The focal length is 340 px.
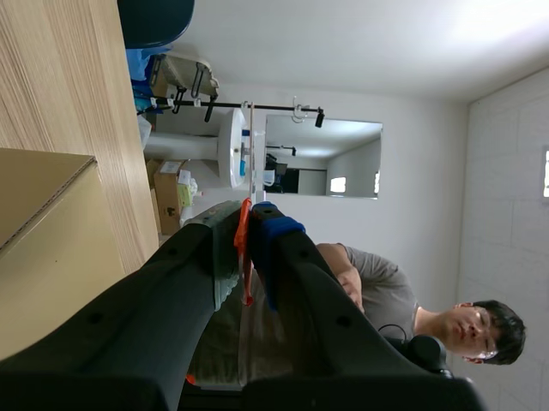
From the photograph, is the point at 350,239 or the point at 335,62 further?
the point at 350,239

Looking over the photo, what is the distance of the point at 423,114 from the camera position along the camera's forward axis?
2386 mm

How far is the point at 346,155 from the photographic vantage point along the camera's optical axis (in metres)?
2.617

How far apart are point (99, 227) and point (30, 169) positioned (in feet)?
0.141

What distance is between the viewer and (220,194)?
91.25 inches

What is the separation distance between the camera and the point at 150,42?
1.526ft

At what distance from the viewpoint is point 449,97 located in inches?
90.56

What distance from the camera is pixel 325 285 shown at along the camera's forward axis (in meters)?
0.076

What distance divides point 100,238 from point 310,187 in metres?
2.473

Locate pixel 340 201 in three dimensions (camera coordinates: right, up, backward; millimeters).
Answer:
(436, 13, -2431)

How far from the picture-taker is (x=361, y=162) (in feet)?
8.564

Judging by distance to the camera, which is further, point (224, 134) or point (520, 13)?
point (224, 134)

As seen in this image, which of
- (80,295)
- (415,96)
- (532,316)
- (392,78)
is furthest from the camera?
(415,96)

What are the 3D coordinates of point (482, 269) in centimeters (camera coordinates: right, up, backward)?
(132.1, -43.0, -216.5)

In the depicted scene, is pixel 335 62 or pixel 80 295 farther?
pixel 335 62

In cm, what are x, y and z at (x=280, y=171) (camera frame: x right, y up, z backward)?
(0.3, 24.3, -257.4)

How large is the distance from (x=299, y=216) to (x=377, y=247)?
606 mm

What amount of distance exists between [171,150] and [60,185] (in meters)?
2.148

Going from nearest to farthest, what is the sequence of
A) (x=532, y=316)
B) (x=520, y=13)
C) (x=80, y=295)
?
(x=80, y=295) < (x=520, y=13) < (x=532, y=316)

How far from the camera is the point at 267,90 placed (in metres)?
2.381

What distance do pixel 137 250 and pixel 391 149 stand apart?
2.188 meters

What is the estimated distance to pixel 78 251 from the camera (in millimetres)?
160

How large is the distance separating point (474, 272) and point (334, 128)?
138.9 centimetres
